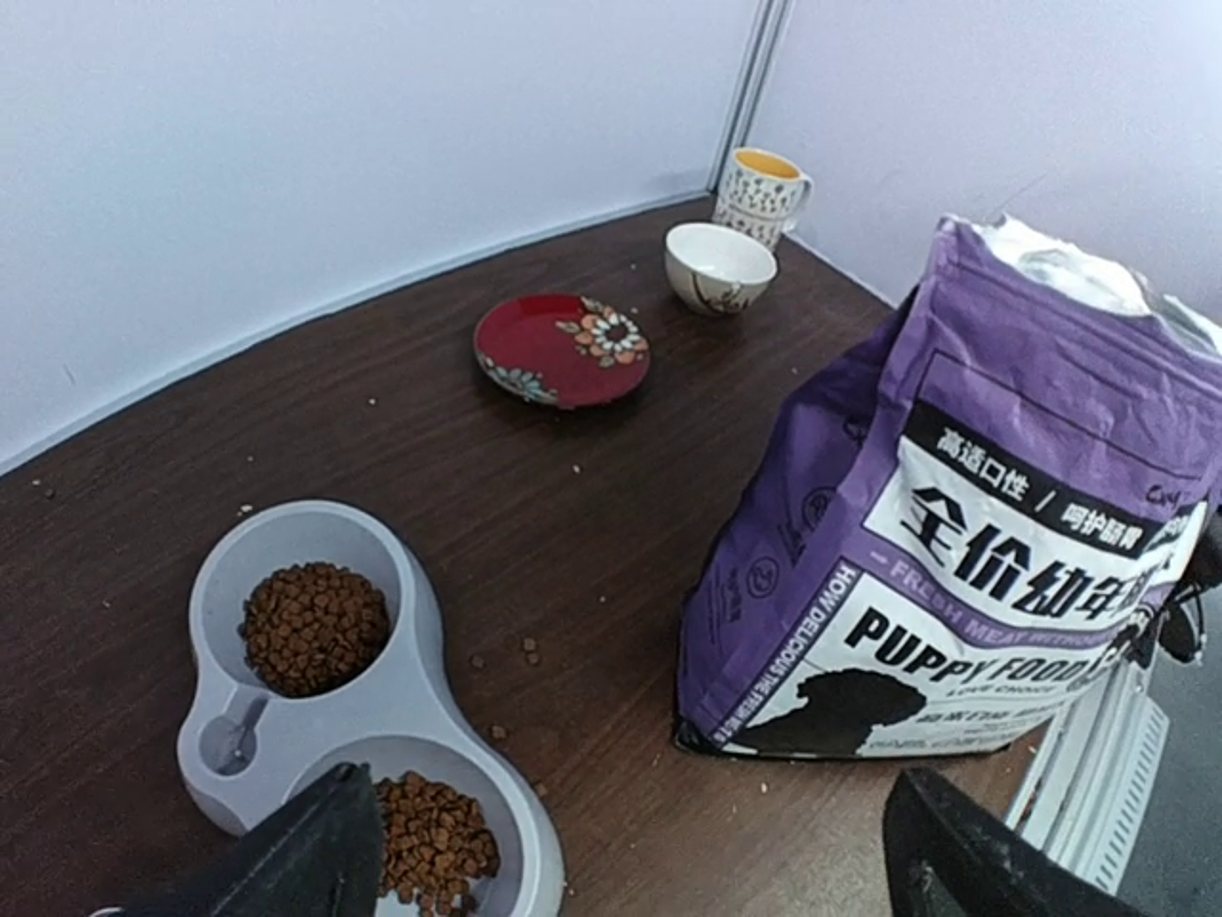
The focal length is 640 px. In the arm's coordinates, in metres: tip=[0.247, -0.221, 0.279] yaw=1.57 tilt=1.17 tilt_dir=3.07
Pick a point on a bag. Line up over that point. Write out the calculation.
Bag: pixel (978, 505)
Where the gripper would land: (550, 910)
Offset right in the picture: about 0.137 m
Offset up in the picture: about 0.117 m
Picture right, in the arm's axes = (cos(yaw), sin(yaw)) = (cos(1.57), sin(1.57)) = (0.001, 1.000)
Picture up, in the arm's axes = (-sin(yaw), cos(yaw)) = (-1.000, 0.001)
Move = offset right * picture right + offset up * picture up = 0.137 * (0.001, 1.000) + 0.117 * (-1.000, 0.001) = (-0.117, 0.137) m
Goal = tip + move = (0.247, -0.221) + (-0.117, 0.137) = (0.130, -0.084) m
Distance to move = sqrt((-0.117)^2 + 0.137^2) = 0.180 m
Lined up before moving (within 0.02 m)? 0.180 >= 0.02, so no
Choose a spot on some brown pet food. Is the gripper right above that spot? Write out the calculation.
Brown pet food: pixel (316, 629)
Where the gripper would land: (550, 910)
Offset right in the picture: about -0.151 m
Offset up in the picture: about 0.138 m
Picture right, in the arm's axes = (cos(yaw), sin(yaw)) = (cos(1.57), sin(1.57)) = (0.001, 1.000)
Picture up, in the arm's axes = (-sin(yaw), cos(yaw)) = (-1.000, 0.001)
Move = offset right * picture right + offset up * picture up = -0.151 * (0.001, 1.000) + 0.138 * (-1.000, 0.001) = (-0.138, -0.151) m
Goal = tip + move = (0.247, -0.221) + (-0.138, -0.151) = (0.109, -0.372) m
Distance to move = sqrt((-0.138)^2 + (-0.151)^2) = 0.205 m
Lined up (within 0.02 m)? 0.205 >= 0.02, so no
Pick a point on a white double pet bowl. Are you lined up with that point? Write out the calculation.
White double pet bowl: pixel (256, 746)
Where the gripper would land: (550, 910)
Offset right in the picture: about -0.159 m
Offset up in the picture: about 0.057 m
Picture right, in the arm's axes = (cos(yaw), sin(yaw)) = (cos(1.57), sin(1.57)) = (0.001, 1.000)
Picture up, in the arm's axes = (-sin(yaw), cos(yaw)) = (-1.000, 0.001)
Move = offset right * picture right + offset up * picture up = -0.159 * (0.001, 1.000) + 0.057 * (-1.000, 0.001) = (-0.057, -0.159) m
Goal = tip + move = (0.247, -0.221) + (-0.057, -0.159) = (0.190, -0.380) m
Distance to move = sqrt((-0.057)^2 + (-0.159)^2) = 0.169 m
Lined up (within 0.02 m)? 0.169 >= 0.02, so no
